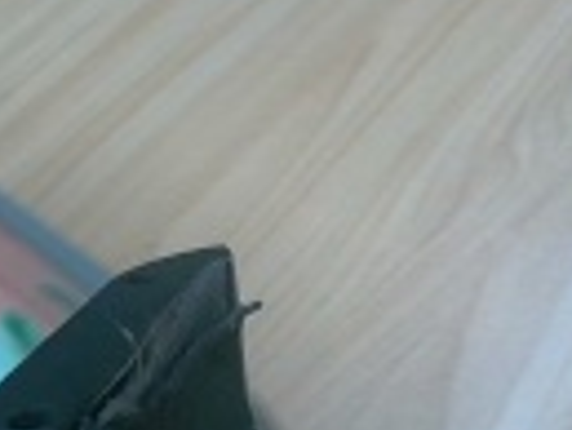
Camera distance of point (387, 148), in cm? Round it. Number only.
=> 30
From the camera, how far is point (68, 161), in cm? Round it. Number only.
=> 35
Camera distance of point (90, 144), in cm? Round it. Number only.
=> 36
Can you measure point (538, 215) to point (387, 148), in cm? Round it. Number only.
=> 6
